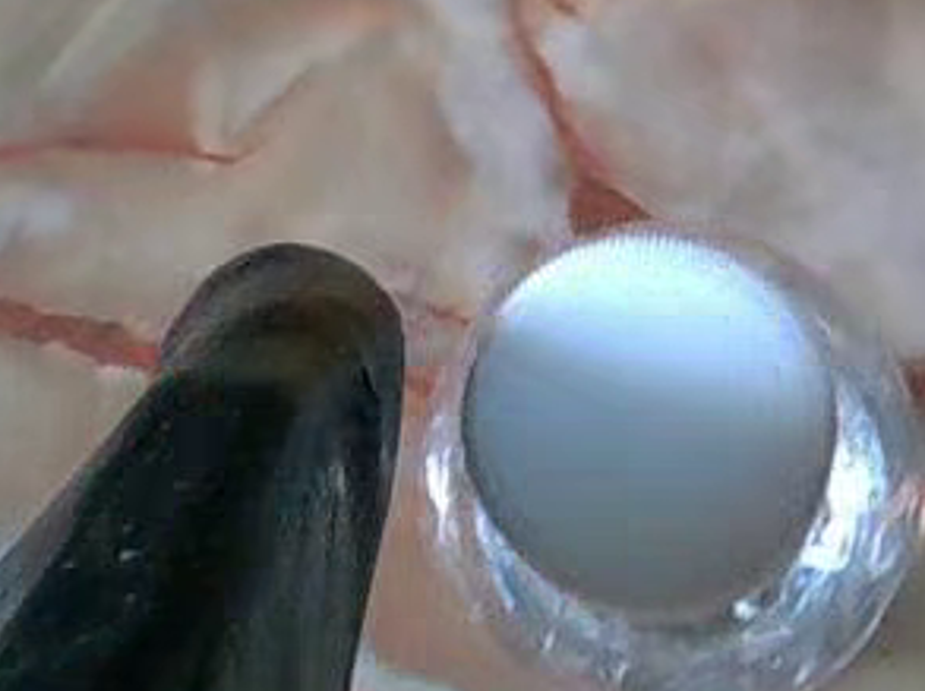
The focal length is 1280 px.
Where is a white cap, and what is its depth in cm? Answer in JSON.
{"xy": [645, 414], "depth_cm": 10.3}
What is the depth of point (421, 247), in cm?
25.2
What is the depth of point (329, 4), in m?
0.269
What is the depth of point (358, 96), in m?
0.262
